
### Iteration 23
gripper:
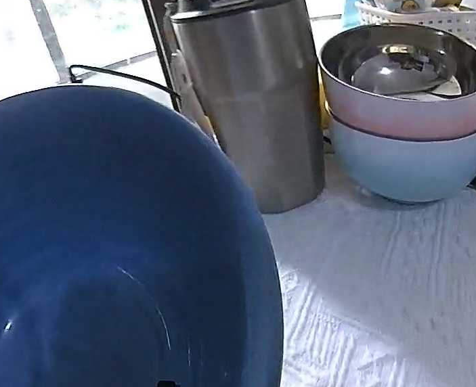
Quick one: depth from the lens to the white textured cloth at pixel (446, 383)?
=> Close to 16.9 cm.

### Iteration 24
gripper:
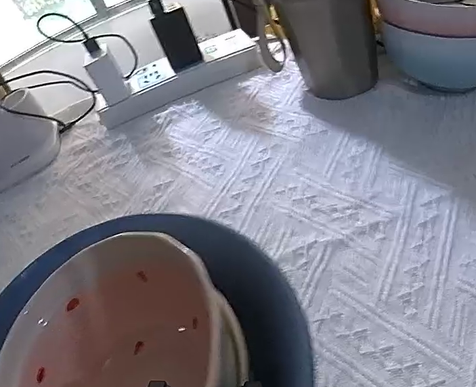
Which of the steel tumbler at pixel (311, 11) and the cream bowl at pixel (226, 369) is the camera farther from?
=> the steel tumbler
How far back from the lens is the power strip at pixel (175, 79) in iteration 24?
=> Estimated at 42.8 cm.
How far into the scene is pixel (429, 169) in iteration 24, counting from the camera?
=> The camera is 27.1 cm from pixel (429, 169) in iteration 24.
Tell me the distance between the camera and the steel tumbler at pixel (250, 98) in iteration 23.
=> It's roughly 25.8 cm from the lens.
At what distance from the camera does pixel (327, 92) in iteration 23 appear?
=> Roughly 26.0 cm.
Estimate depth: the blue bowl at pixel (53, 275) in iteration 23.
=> Depth: 15.2 cm.
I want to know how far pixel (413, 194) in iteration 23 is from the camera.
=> Roughly 26.2 cm.
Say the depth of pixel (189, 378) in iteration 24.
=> 15.5 cm.
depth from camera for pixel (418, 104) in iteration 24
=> It's about 32.5 cm away.
